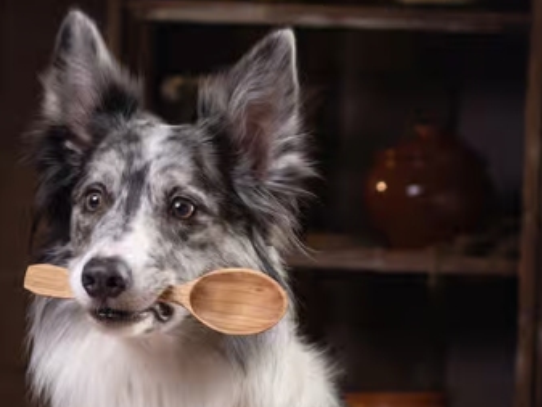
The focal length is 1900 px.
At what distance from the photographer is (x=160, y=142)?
2.51 metres

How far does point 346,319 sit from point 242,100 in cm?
164

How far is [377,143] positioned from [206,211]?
1633 millimetres

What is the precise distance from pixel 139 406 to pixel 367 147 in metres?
1.66

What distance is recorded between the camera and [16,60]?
4234 millimetres

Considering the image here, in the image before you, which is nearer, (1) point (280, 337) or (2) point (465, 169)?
(1) point (280, 337)

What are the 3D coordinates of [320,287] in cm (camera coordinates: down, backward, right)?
(18, -410, 11)

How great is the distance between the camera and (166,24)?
13.2 feet

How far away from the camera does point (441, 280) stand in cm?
409

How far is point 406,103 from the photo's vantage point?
161 inches

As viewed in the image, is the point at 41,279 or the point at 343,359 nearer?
the point at 41,279

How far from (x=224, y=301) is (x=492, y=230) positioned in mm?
1691

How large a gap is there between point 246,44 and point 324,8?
0.46 metres

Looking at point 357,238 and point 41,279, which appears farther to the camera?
point 357,238

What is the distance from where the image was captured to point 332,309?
4.12m

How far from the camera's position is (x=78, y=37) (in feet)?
8.35

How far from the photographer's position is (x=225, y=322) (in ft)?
7.48

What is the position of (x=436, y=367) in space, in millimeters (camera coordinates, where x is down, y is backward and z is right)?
(354, -4118, 357)

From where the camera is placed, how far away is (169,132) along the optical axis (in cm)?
252

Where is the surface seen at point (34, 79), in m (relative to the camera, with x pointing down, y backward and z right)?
(-0.28, -4.25, -0.53)

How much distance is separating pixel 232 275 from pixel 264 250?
1.02ft
